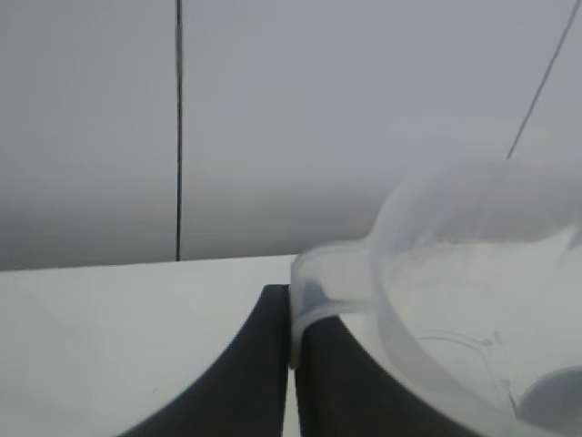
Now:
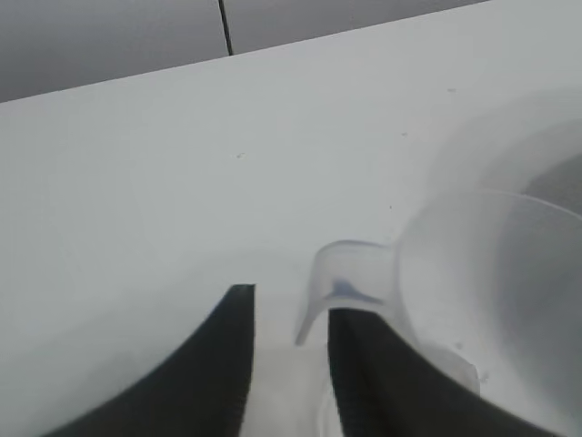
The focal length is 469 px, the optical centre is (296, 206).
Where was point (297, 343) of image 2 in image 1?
out of view
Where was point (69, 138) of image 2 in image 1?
[20, 325]
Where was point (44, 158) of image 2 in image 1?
out of view
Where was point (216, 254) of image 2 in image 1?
out of view
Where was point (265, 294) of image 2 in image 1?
out of view
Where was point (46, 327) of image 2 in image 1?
out of view
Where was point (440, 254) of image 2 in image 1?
out of view
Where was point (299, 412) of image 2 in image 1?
out of view
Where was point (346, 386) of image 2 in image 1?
on the gripper
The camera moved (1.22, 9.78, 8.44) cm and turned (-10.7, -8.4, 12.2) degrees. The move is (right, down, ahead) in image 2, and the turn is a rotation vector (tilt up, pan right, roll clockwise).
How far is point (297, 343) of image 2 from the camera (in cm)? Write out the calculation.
In image 1: out of view, so can't triangulate
Estimated depth ≈ 19.2 cm
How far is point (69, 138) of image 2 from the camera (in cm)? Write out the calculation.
In image 1: (20, 325)
Lens distortion: small
With the camera's turn undone = (20, 325) rotated by (10.7, 8.4, -12.2) degrees = (132, 273)
Disparity in y = 273 - 138 = 135 px
Pixels from centre = 273 - 206 = 67 px
Depth = (focal length × move down - pixels from centre × move ahead) / disparity = (469 × 9.78 - 67 × 8.44) / 135 = (4586.82 - 565.48) / 135 = 4021.34 / 135 = 29.8 cm
